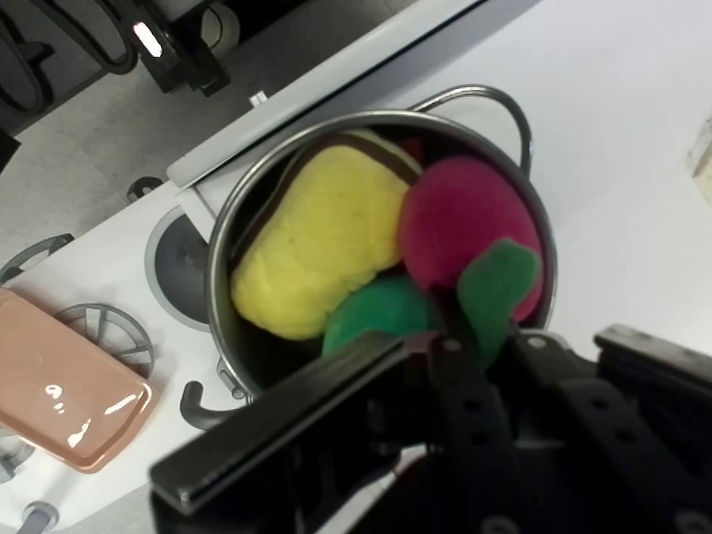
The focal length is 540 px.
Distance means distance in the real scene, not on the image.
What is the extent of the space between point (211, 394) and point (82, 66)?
0.430 m

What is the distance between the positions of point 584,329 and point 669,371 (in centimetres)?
15.2

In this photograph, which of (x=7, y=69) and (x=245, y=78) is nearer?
(x=7, y=69)

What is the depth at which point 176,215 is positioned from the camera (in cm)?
60.8

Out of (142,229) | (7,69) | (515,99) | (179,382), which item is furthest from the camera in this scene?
(179,382)

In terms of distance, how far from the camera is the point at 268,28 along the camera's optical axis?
962 millimetres

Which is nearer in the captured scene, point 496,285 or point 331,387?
point 331,387

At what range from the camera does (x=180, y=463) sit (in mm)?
88

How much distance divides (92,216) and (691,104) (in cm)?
104.6

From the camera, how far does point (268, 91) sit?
99.2 centimetres

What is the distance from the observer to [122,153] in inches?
40.15

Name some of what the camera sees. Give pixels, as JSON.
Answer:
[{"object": "magenta beetroot plush", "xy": [461, 216]}, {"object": "green round plush", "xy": [380, 308]}, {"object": "yellow plush", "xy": [320, 245]}]

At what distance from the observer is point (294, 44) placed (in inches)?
38.25

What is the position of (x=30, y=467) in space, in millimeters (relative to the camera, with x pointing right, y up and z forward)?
(-402, -248, 685)

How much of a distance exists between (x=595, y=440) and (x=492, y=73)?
0.566 feet

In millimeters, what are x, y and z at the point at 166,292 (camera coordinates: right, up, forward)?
(-219, -30, 636)

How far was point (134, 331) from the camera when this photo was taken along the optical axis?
0.639 metres

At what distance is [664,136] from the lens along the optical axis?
0.227 metres
